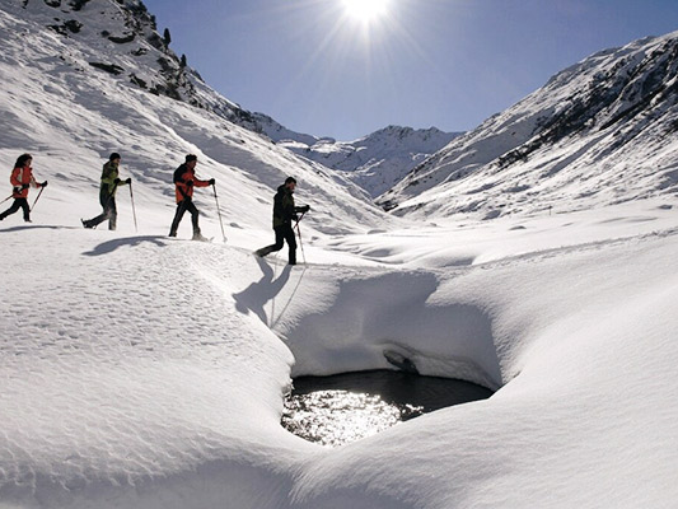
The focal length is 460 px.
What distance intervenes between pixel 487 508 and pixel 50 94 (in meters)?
34.5

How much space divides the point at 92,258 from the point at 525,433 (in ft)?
23.6

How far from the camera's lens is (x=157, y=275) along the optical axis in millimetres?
7728

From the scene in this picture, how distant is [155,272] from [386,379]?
4701 mm

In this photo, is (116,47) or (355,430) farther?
(116,47)

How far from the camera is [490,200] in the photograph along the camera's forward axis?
2920 inches

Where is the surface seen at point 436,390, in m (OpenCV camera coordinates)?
(1.81, 2.50, 8.47)

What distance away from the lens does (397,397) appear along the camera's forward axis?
8.03m

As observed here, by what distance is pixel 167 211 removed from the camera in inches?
800

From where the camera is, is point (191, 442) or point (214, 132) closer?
point (191, 442)

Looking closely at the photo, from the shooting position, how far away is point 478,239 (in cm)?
1908

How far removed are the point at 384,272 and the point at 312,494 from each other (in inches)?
286

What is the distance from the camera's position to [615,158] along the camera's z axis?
66.5 meters

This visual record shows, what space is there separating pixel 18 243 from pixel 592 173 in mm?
72178

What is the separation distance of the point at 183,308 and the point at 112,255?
231 cm

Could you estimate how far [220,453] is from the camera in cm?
408

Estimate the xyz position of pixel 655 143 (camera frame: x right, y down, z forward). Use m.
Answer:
(42.82, -15.06, 62.71)

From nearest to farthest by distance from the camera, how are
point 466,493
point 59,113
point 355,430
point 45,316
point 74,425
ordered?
1. point 466,493
2. point 74,425
3. point 45,316
4. point 355,430
5. point 59,113

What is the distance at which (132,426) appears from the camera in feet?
13.6

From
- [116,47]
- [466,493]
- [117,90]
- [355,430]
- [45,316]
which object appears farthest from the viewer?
[116,47]

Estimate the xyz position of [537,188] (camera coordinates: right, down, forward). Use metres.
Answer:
(29.69, -9.81, 68.98)

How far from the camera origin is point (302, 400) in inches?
297

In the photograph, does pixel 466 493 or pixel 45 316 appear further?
pixel 45 316
